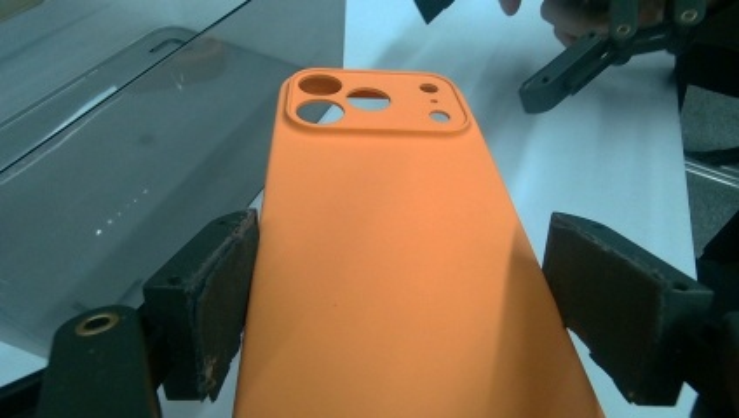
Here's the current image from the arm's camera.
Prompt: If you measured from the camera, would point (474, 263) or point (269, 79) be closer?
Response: Point (474, 263), it seems.

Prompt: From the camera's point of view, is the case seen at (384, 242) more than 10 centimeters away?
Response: no

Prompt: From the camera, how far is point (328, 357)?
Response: Looks like 7.0 centimeters.

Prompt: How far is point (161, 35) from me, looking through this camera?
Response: About 29.2 centimeters.

